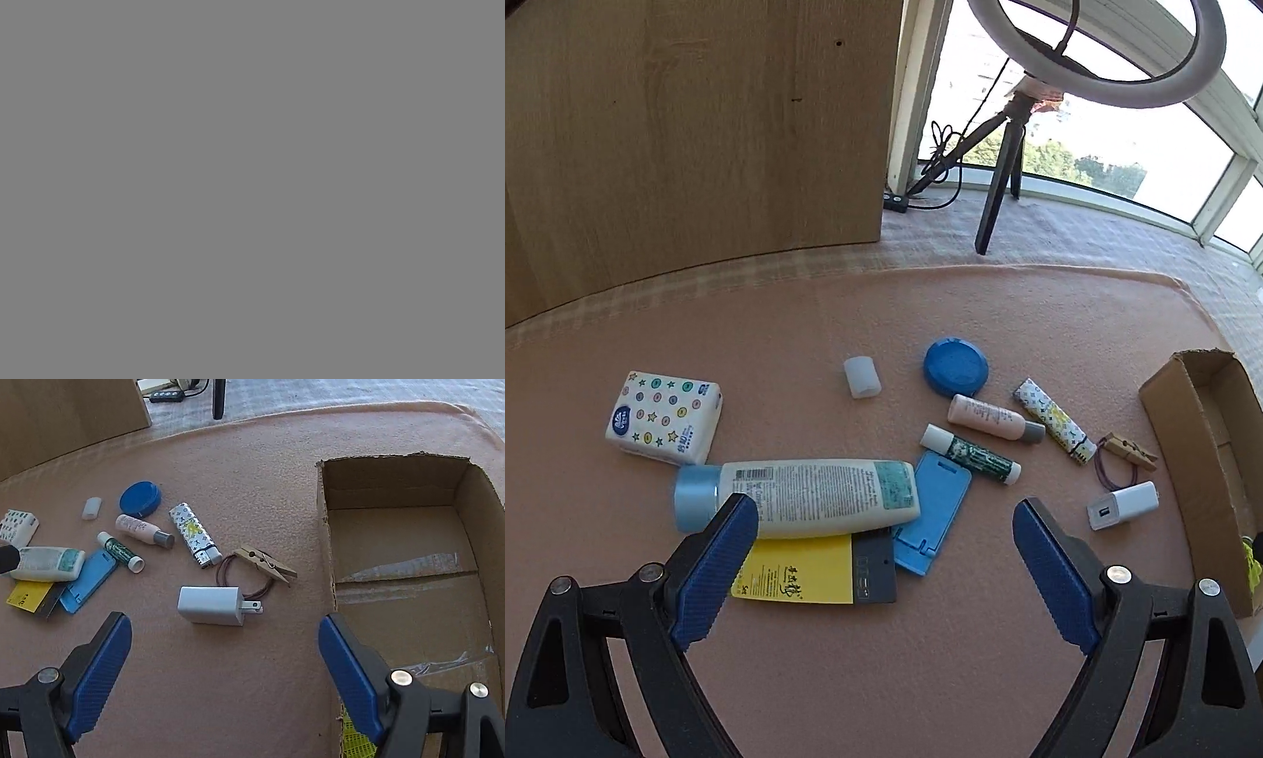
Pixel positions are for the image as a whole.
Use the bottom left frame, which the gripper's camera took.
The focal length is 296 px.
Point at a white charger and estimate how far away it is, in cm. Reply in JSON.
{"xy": [210, 606], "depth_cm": 21.7}
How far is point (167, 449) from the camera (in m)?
0.392
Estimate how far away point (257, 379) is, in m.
0.466
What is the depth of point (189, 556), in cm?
28.7
